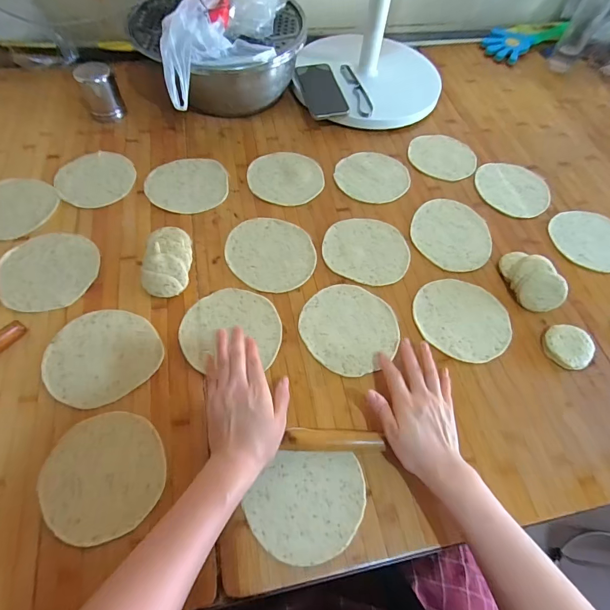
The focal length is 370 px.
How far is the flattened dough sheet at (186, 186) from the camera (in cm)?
63.5
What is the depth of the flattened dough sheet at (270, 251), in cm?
57.0
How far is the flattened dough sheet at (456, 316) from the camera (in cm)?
53.1
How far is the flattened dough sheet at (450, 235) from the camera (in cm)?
60.9
